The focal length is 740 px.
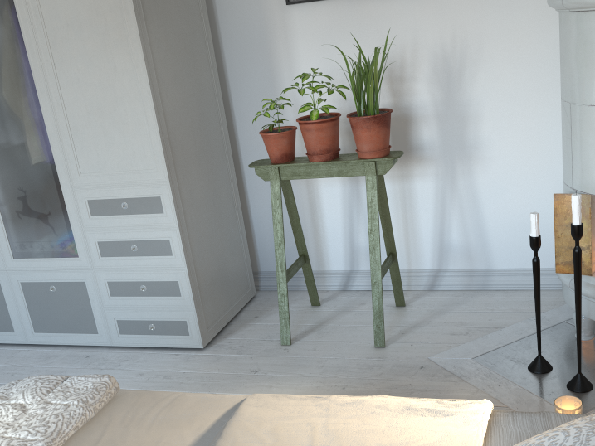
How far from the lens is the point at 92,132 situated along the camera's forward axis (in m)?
3.12

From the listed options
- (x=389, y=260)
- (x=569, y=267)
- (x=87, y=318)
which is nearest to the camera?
(x=569, y=267)

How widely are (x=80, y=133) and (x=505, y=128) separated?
6.04 feet

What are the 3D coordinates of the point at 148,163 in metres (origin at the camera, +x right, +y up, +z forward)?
(-0.61, 0.24, 3.08)

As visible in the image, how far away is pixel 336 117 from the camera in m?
3.00

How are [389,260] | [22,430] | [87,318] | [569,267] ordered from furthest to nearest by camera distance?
[87,318] > [389,260] > [569,267] > [22,430]

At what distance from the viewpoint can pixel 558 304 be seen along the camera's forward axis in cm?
320

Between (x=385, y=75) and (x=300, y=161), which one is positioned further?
(x=385, y=75)

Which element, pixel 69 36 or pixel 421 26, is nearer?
pixel 69 36

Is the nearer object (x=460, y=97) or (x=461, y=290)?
(x=460, y=97)

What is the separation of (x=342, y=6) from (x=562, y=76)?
1.12 m

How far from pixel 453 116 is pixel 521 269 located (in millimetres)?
793

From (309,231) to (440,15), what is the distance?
123 centimetres

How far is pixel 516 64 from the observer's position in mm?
3170

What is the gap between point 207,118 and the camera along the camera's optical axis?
134 inches

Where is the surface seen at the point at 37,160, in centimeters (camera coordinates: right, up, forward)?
(-177, 42, 515)

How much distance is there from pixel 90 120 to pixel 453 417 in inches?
85.0

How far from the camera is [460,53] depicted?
10.6 feet

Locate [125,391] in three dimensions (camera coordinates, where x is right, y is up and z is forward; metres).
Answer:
(-0.44, -0.43, 1.88)

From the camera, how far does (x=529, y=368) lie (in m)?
2.69

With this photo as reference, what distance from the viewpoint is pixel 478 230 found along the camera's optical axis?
3.45m

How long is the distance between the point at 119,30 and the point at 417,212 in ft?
5.14

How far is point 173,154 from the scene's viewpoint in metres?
3.12
